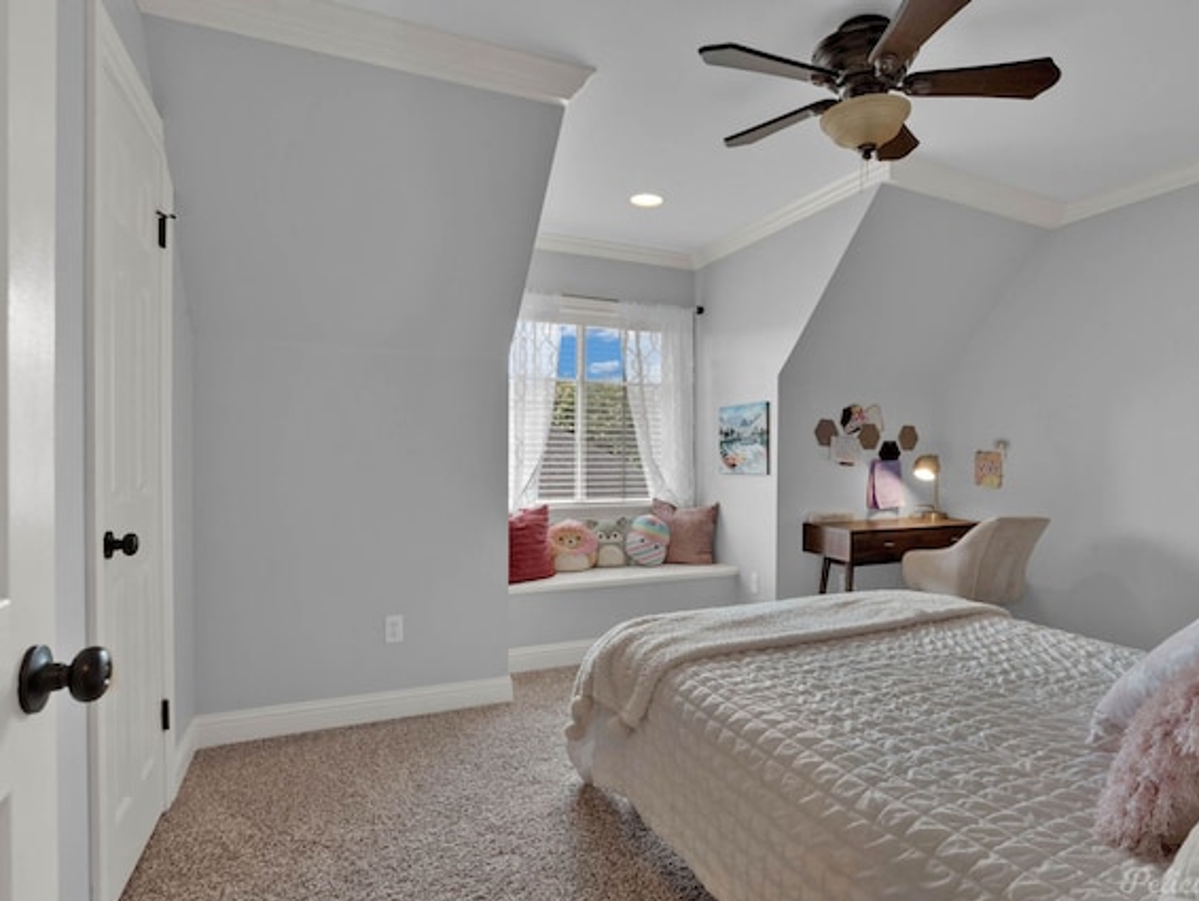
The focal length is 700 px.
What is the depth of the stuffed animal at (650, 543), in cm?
439.5
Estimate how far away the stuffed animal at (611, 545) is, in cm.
442.6
